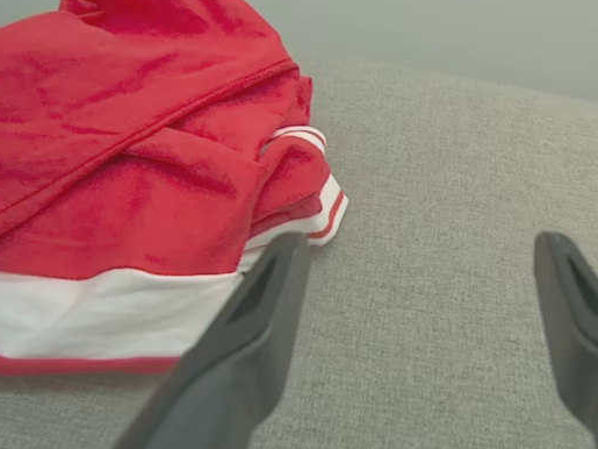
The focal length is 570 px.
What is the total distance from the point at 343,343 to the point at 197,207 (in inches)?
3.20

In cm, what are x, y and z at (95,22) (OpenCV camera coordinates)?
(-9.7, -9.9, 29.6)

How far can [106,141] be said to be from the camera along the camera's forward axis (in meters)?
0.231

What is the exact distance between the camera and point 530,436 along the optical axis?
208 mm

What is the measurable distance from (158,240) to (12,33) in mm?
100

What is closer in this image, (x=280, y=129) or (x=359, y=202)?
(x=280, y=129)

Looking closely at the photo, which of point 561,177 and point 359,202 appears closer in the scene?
point 359,202

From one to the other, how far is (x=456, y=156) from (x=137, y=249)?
0.214 m

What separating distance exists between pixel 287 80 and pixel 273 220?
8.2cm

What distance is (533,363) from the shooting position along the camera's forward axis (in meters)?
0.230

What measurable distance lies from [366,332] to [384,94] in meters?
0.230

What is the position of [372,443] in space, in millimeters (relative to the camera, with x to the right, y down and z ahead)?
(27, 81, 208)

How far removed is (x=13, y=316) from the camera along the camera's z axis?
0.707 feet

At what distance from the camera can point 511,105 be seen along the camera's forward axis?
1.399 ft

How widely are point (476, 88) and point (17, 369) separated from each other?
14.86 inches

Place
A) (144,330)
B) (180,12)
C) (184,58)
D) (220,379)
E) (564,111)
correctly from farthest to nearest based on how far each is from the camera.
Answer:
(564,111) → (180,12) → (184,58) → (144,330) → (220,379)

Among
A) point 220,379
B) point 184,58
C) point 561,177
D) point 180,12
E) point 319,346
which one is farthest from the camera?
point 561,177

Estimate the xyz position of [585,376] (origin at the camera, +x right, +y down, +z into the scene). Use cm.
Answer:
(4.0, 2.1, 7.4)

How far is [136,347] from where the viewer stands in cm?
21.1

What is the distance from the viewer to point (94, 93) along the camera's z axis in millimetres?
238

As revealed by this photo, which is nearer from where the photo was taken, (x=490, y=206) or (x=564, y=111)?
(x=490, y=206)

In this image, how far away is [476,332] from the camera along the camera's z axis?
242 mm

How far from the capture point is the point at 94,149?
9.04 inches
